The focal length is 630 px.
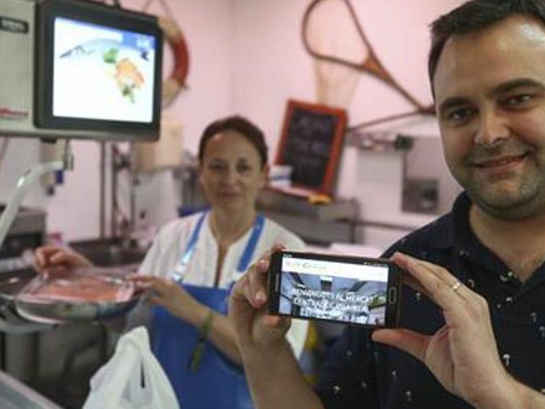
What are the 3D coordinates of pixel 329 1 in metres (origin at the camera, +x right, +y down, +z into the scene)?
(0.32, -1.15, 3.54)

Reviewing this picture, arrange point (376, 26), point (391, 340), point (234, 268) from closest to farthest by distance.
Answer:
point (391, 340)
point (234, 268)
point (376, 26)

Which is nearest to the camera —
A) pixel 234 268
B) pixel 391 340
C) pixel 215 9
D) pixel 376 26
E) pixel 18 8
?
pixel 391 340

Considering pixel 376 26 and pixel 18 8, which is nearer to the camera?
pixel 18 8

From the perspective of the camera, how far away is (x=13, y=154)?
3291 millimetres

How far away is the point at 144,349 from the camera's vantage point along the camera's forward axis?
4.25 ft

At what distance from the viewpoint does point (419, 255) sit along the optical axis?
3.73 ft

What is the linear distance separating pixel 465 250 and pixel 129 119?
0.72m

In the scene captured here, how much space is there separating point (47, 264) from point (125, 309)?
30 centimetres

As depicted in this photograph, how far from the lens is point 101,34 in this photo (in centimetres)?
123

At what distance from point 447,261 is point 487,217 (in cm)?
10

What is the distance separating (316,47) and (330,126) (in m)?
0.48

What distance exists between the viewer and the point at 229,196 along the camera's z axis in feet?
5.95

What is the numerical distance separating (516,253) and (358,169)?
2.52m

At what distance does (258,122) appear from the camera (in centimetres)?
408

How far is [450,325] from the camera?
0.78m

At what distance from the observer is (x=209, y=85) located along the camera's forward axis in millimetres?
4094

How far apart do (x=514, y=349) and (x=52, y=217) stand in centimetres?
296

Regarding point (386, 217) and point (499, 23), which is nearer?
point (499, 23)

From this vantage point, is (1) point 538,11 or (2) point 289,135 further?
(2) point 289,135

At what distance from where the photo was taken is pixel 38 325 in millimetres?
1493

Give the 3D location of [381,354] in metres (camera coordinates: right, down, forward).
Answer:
(0.19, 0.27, 1.11)

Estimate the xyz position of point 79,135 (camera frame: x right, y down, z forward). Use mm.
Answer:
(-370, -132, 1224)
